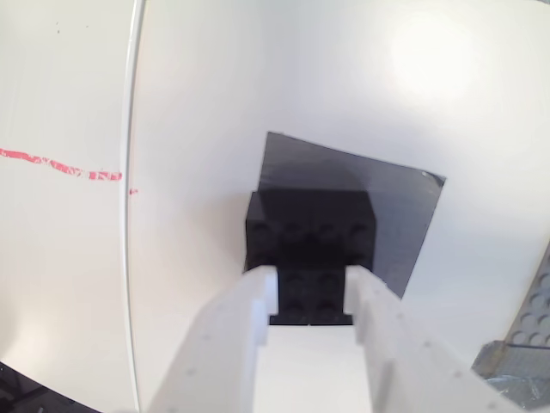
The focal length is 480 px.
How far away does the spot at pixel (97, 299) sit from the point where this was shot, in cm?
15.7
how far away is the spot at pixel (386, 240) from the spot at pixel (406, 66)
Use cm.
5.1
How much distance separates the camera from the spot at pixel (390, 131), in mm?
124
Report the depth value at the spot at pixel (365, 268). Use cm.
12.1
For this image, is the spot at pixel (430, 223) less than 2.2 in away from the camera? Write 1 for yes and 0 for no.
0
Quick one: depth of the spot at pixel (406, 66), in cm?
11.7
